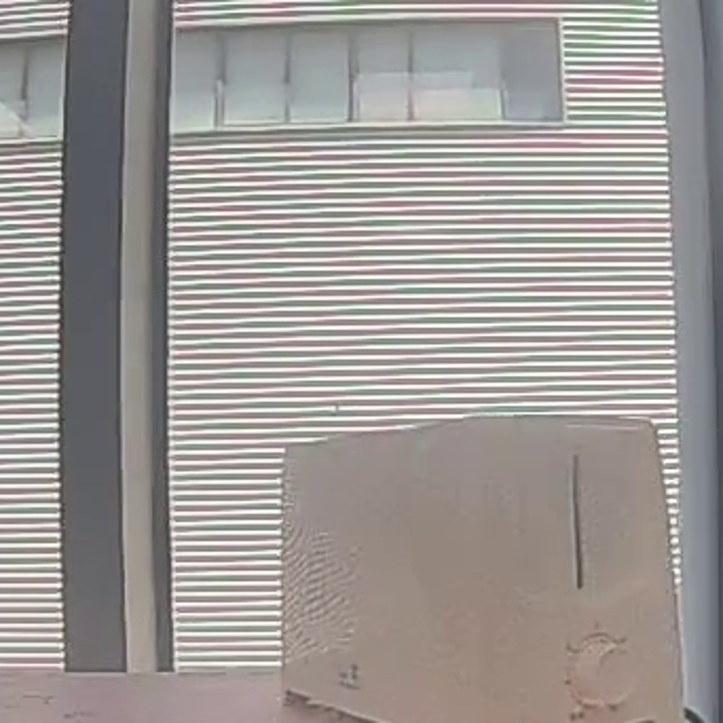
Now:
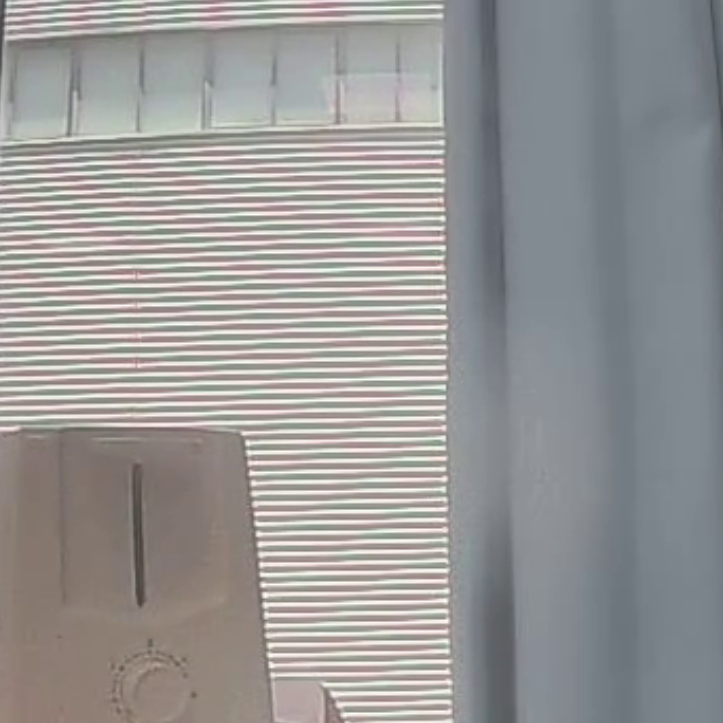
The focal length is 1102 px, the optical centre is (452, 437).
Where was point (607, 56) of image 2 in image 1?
out of view
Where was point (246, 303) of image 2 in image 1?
[443, 298]
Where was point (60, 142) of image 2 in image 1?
[246, 135]
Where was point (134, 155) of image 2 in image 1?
[324, 150]
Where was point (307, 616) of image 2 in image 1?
hidden
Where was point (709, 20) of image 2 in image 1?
out of view
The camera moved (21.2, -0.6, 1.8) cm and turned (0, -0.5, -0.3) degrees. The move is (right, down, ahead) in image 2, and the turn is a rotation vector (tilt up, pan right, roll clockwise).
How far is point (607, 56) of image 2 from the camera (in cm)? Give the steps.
Match in image 1: out of view, so can't triangulate
Depth ≈ 90.7 cm
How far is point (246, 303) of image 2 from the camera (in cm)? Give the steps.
Match in image 1: (443, 298)
Lens distortion: small
Corrected for the turn = (443, 298) rotated by (0, 0.5, 0.3) degrees = (453, 298)
Parallax in x = 453 − 246 = 207 px
Pixels from centre = 453 − 452 = 1 px
Depth = (focal length × move right − pixels from centre × move ahead) / parallax = (1102 × 21.2 − 1 × 1.8) / 207 = (23362.4 − 1.8) / 207 = 23360.6 / 207 = 112.9 cm
